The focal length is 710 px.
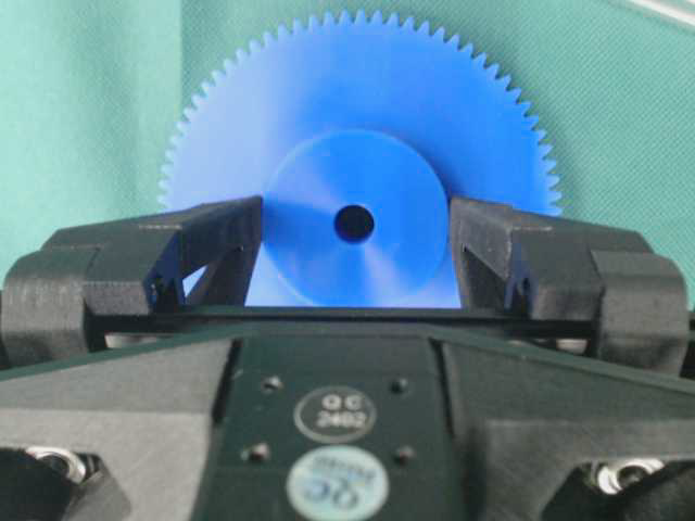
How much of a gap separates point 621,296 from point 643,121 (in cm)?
11.5

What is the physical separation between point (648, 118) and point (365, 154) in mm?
88

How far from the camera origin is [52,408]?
9.2 cm

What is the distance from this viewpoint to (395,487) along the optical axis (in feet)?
0.247

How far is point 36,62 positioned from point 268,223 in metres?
0.089

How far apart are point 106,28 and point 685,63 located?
172 millimetres

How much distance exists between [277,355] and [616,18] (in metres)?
0.163

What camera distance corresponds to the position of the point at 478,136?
0.199 meters

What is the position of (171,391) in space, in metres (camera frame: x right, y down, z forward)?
(-0.023, 0.016, 0.093)

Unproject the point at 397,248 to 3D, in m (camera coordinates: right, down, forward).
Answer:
(0.016, -0.006, 0.201)

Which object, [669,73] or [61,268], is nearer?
[61,268]

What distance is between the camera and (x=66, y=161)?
22.2cm

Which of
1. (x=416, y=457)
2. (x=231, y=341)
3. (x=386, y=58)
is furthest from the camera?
(x=386, y=58)

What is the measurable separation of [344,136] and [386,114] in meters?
0.014

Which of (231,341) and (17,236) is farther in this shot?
(17,236)

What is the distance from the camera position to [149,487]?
89 millimetres

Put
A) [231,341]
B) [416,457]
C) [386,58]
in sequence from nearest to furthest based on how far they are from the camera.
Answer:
[416,457] < [231,341] < [386,58]

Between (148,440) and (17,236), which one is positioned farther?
(17,236)

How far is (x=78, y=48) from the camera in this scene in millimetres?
213

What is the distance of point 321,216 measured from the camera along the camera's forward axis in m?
0.200

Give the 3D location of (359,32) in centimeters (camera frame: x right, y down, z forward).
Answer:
(0.5, -6.6, 19.6)

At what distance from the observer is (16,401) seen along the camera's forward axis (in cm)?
9.3

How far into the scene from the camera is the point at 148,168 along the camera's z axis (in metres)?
0.222
